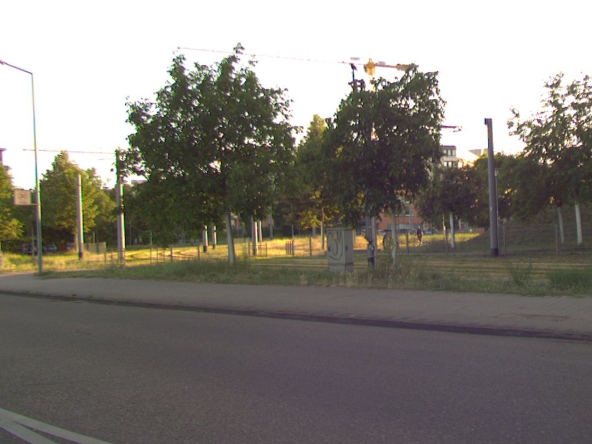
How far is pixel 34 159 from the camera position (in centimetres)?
2756

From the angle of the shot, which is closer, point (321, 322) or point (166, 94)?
point (321, 322)

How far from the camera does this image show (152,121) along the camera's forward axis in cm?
2271

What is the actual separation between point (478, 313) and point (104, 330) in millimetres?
6608

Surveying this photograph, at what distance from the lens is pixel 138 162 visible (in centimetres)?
2240

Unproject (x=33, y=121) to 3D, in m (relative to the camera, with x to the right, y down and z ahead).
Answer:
(-10.68, -4.08, 27.65)

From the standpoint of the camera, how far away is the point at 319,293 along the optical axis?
49.2 ft

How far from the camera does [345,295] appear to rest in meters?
14.2

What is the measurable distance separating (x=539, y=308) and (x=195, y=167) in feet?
45.2

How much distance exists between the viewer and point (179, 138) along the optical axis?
70.6 ft

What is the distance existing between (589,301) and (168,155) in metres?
16.3

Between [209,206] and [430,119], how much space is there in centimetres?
1071

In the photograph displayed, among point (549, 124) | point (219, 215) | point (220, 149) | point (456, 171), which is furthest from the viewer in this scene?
point (456, 171)

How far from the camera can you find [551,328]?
868cm

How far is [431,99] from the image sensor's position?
16.5m

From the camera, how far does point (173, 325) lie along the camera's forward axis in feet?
38.7

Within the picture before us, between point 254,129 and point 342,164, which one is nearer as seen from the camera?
point 342,164

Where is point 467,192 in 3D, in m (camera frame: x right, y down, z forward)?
(9.24, -1.59, 31.90)

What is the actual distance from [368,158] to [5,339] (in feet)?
29.7

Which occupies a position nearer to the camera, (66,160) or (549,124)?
(549,124)

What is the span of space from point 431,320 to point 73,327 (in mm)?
6744

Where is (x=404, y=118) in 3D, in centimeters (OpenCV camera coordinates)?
(303, -282, 1685)

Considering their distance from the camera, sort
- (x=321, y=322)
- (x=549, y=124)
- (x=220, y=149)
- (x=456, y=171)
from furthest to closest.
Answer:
(x=456, y=171) > (x=549, y=124) > (x=220, y=149) > (x=321, y=322)
